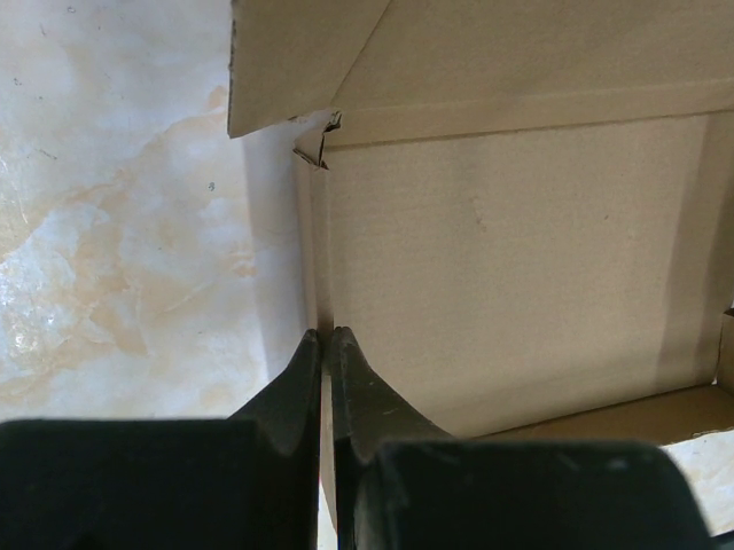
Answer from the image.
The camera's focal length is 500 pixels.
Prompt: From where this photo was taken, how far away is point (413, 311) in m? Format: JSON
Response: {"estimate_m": 0.184}

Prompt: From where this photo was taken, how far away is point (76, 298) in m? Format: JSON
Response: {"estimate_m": 0.146}

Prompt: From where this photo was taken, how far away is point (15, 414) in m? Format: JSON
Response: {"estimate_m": 0.152}

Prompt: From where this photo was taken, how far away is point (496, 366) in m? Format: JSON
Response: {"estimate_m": 0.206}

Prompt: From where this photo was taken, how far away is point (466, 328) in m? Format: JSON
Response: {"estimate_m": 0.194}

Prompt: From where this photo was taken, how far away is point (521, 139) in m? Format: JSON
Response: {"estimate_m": 0.175}

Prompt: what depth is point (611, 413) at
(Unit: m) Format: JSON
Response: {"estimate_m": 0.232}

